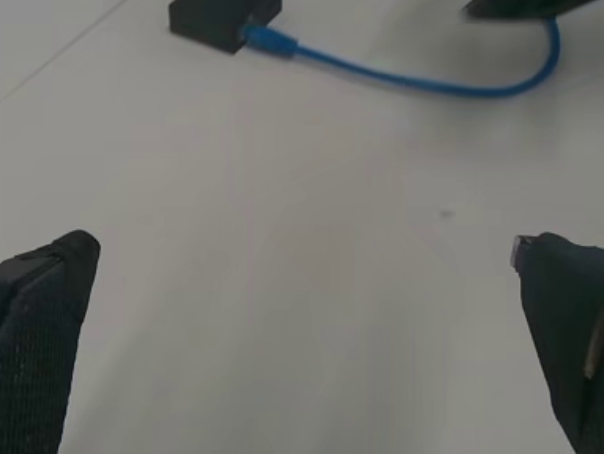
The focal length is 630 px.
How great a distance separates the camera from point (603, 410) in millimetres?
79

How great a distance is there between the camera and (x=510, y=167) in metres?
0.278

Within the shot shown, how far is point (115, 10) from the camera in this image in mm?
344

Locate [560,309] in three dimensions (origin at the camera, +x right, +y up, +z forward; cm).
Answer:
(3.6, -1.1, 8.9)

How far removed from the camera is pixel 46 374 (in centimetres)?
7.8

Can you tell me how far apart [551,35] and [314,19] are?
12.8cm

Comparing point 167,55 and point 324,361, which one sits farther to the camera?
point 167,55

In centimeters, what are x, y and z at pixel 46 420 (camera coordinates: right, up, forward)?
(-3.3, -2.5, 7.8)

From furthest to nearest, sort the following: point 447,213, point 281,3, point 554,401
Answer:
point 281,3 → point 447,213 → point 554,401

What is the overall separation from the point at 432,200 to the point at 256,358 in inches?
4.09

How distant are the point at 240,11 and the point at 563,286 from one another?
0.910 ft

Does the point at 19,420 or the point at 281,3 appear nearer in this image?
the point at 19,420

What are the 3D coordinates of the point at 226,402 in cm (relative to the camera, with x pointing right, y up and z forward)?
(-2.4, -5.5, 19.6)

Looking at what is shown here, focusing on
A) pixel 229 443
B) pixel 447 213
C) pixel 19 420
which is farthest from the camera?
pixel 447 213

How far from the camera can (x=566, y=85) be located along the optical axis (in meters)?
0.316

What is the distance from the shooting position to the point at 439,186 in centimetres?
26.8

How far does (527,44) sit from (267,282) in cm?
20.7

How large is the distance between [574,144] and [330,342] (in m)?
0.158

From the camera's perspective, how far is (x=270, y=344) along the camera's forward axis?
0.697 feet

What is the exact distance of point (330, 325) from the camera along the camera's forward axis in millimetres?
220

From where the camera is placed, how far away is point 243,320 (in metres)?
0.217

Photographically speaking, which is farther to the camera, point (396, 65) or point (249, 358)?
point (396, 65)

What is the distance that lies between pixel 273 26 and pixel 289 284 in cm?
17.4
